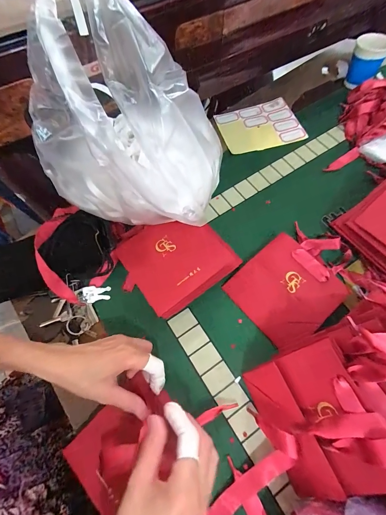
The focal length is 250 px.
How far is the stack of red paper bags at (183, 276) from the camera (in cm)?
41.5
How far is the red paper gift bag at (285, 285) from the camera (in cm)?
40.1
